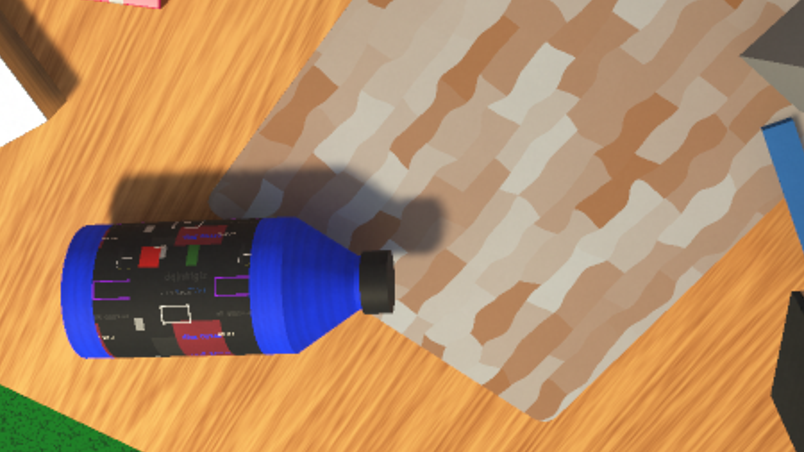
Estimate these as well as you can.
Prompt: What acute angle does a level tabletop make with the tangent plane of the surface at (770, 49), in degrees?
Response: 90°

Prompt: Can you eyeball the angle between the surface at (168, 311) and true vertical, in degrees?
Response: 77°

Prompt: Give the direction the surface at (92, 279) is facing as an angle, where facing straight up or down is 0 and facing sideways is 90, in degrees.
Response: 42°

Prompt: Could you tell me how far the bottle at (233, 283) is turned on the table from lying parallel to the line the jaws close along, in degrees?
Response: 4°

